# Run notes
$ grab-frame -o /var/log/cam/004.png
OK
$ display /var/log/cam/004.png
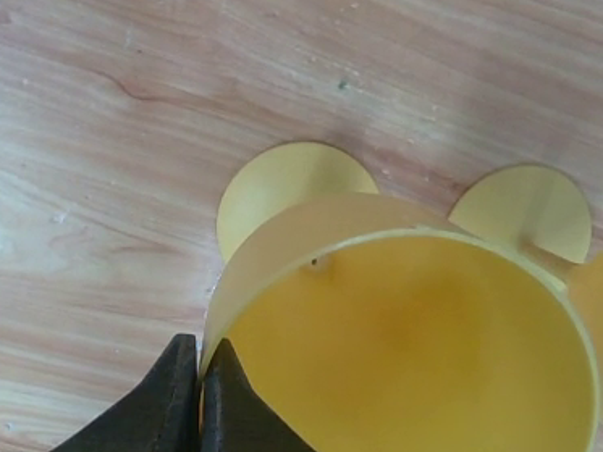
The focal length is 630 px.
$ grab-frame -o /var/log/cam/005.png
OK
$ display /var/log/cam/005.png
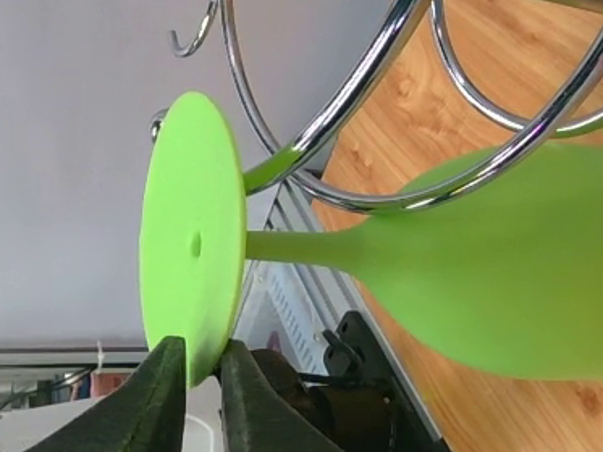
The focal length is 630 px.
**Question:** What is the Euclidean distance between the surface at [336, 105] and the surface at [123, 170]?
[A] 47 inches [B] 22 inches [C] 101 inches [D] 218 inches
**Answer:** [B] 22 inches

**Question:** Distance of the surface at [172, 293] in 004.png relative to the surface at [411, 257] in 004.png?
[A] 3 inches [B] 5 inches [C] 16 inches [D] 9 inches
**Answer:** [B] 5 inches

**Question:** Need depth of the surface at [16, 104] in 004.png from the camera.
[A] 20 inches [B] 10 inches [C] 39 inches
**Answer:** [B] 10 inches

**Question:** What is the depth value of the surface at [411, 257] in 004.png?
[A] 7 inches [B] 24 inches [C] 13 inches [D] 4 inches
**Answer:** [A] 7 inches

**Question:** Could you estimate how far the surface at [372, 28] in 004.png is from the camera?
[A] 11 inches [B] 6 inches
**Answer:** [A] 11 inches

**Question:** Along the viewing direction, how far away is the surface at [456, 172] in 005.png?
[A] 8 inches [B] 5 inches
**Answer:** [A] 8 inches

